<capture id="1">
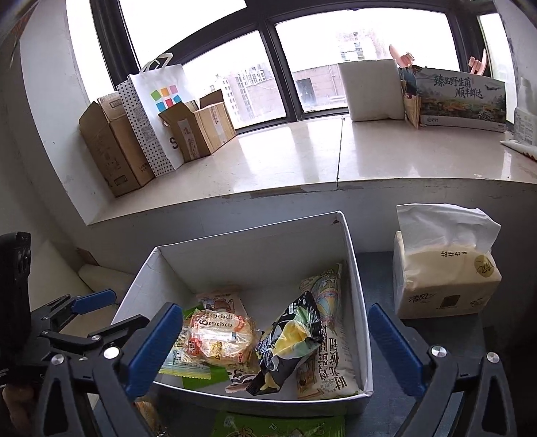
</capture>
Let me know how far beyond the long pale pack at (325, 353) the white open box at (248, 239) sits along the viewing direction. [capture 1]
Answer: 11 centimeters
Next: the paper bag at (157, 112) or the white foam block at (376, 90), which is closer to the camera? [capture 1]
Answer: The white foam block
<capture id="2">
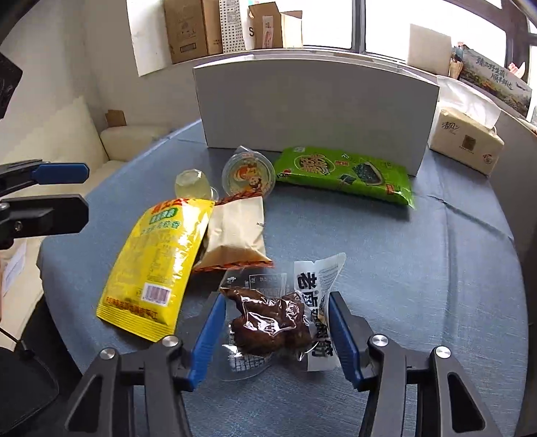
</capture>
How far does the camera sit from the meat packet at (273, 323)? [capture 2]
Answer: 10 centimeters
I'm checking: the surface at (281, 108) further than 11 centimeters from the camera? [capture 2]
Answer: Yes
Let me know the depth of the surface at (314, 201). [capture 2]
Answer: 20 centimeters
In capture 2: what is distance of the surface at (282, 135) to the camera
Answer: 26 centimeters
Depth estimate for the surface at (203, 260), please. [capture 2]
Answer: 14 centimeters
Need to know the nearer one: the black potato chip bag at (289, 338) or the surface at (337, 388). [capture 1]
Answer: The surface at (337, 388)
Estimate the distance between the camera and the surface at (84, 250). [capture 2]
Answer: 18 centimeters
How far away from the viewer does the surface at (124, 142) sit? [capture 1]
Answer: 64 centimeters
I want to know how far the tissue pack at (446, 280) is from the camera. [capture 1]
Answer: 18 centimeters
